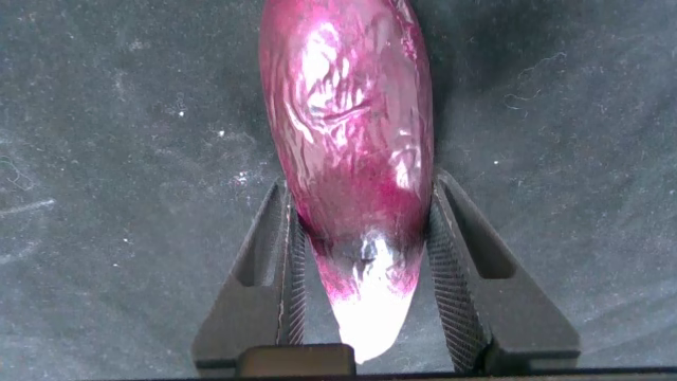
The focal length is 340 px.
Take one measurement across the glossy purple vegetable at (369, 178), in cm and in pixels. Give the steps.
Actual size ≈ 4.0 cm
Endpoints: (287, 182), (432, 176)
Size in pixels = sqrt((432 - 287)^2 + (182 - 176)^2) = 145 px
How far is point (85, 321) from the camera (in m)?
0.153
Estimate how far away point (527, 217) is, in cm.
14.3
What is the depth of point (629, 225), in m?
0.149
